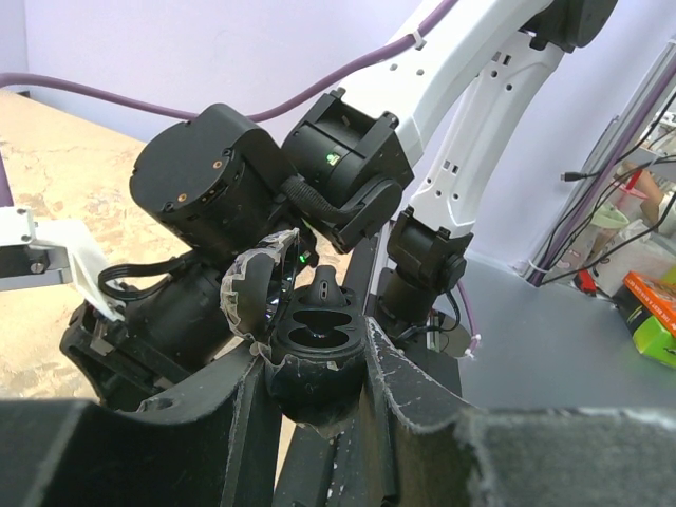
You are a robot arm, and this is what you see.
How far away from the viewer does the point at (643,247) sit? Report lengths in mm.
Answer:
The point at (643,247) sits about 759 millimetres away.
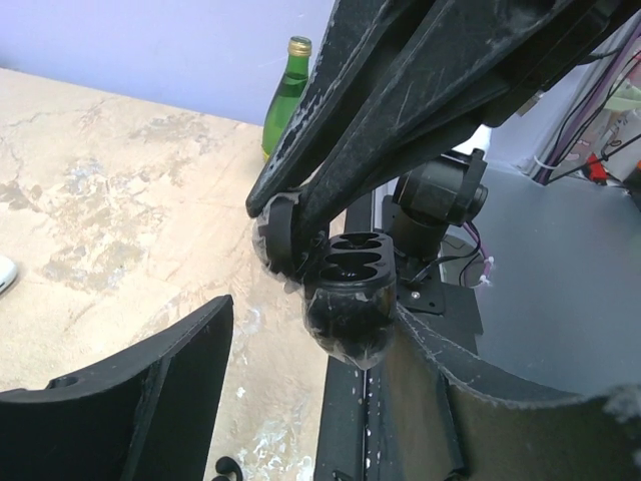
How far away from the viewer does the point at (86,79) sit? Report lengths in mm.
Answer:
The point at (86,79) sits about 698 millimetres away.
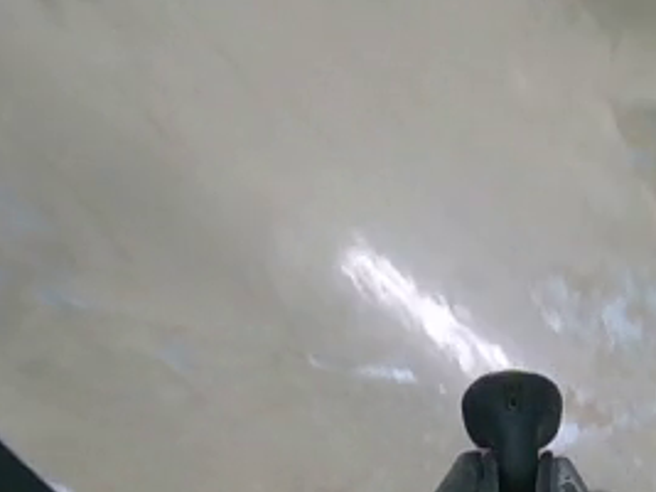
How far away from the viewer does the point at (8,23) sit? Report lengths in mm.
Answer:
The point at (8,23) sits about 519 millimetres away.
